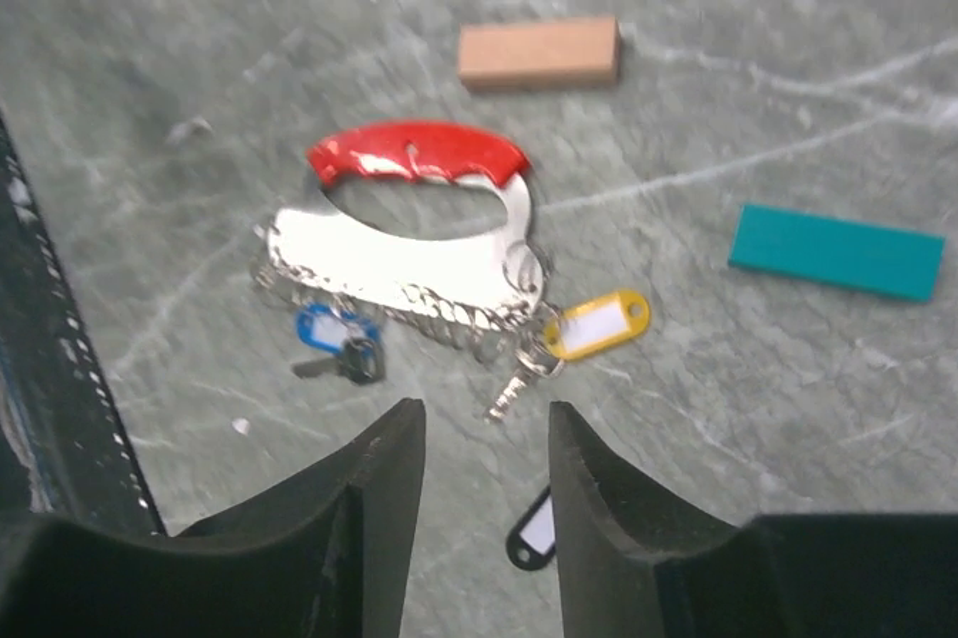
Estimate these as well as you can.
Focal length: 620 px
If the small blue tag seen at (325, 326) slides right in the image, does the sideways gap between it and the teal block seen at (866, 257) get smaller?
yes
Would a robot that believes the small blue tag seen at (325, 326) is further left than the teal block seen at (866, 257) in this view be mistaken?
no
